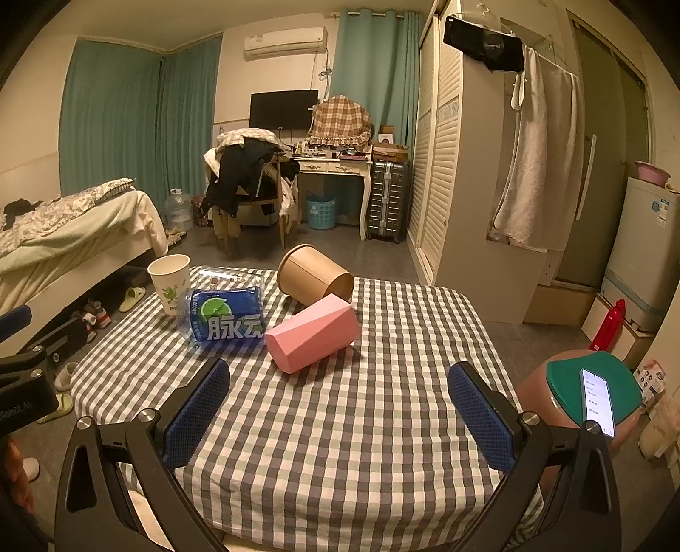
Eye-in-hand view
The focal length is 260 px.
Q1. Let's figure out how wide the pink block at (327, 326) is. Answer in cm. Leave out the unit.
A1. 5.5

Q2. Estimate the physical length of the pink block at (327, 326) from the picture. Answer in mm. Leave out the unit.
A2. 103

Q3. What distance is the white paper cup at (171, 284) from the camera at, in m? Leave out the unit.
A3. 0.318

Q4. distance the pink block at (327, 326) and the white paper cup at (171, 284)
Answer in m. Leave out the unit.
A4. 0.235

